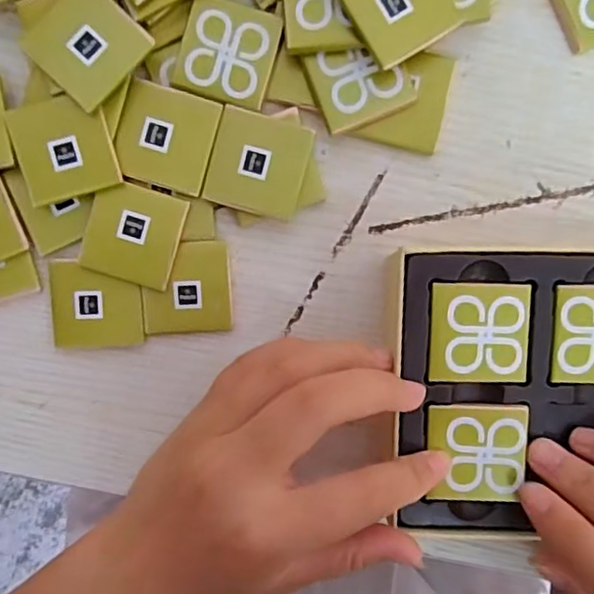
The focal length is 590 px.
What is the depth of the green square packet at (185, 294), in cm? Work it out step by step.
Endpoints: (187, 241), (187, 334)
Physical size ≈ 3.7 cm
Size in pixels = 334 − 241 = 93 px
Distance from the camera = focal length × physical size ÷ size in pixels = 590 × 3.7 ÷ 93 = 23.5 cm
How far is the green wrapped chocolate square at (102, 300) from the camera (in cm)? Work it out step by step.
Endpoints: (50, 305), (142, 305)
Physical size ≈ 3.7 cm
Size in pixels = 142 − 50 = 92 px
Distance from the camera = focal length × physical size ÷ size in pixels = 590 × 3.7 ÷ 92 = 23.7 cm
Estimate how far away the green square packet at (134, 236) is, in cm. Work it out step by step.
Endpoints: (146, 188), (120, 280)
Physical size ≈ 3.7 cm
Size in pixels = √((146 − 120)² + (280 − 188)²) = 96 px
Distance from the camera = focal length × physical size ÷ size in pixels = 590 × 3.7 ÷ 96 = 22.7 cm
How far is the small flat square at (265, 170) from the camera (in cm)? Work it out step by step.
Endpoints: (272, 117), (247, 213)
Physical size ≈ 3.8 cm
Size in pixels = √((272 − 247)² + (213 − 117)²) = 99 px
Distance from the camera = focal length × physical size ÷ size in pixels = 590 × 3.8 ÷ 99 = 22.6 cm
